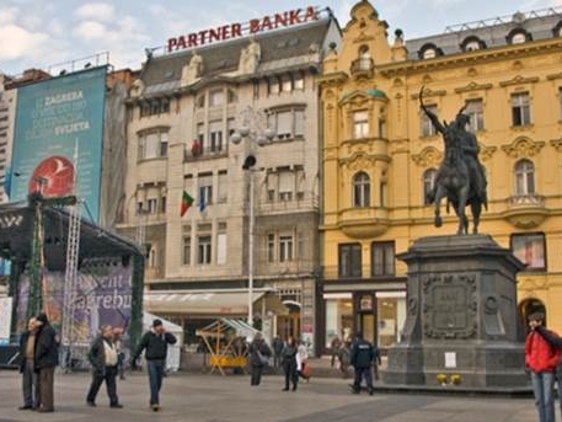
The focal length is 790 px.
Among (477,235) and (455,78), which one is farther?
(455,78)

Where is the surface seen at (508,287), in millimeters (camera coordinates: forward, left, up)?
(19279, -5548, -1859)

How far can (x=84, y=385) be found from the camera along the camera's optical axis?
20.4 metres

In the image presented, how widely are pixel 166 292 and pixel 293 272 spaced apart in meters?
8.17

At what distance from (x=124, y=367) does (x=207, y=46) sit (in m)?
30.6

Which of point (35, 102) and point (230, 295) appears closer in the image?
point (230, 295)

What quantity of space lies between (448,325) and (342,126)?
91.9ft

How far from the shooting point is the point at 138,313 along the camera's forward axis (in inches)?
1164

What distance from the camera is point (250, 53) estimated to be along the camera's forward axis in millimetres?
48635

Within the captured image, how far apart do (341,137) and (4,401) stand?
3231cm

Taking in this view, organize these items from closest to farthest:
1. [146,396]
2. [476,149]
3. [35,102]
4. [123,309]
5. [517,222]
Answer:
[146,396]
[476,149]
[123,309]
[517,222]
[35,102]

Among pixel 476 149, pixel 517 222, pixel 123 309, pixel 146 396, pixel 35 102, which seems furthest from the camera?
pixel 35 102

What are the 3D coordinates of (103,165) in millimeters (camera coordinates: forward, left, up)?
(50571, 11408, 2932)

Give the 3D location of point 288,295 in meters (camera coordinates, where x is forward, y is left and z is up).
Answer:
(43.82, -0.41, -4.72)

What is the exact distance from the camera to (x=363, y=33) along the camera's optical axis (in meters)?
45.8

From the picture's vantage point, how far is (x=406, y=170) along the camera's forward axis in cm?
4338

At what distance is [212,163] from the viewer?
48042mm

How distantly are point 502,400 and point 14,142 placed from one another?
4454 cm

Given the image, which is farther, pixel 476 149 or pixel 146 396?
pixel 476 149

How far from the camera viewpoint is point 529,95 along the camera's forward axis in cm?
4133

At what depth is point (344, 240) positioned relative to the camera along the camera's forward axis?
43.8 meters

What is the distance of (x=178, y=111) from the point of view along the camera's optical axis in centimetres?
5020

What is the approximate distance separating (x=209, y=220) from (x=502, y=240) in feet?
56.2
